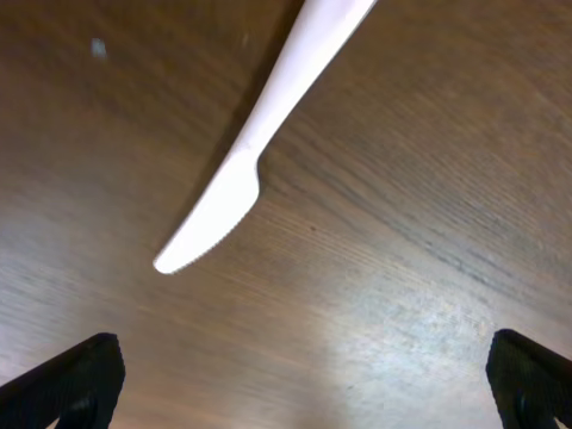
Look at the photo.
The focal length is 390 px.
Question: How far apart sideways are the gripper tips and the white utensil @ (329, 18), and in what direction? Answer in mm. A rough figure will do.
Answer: right: 9

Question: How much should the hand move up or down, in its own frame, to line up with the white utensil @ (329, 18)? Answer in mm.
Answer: up: 75

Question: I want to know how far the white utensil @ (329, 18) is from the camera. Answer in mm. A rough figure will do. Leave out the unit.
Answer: 145

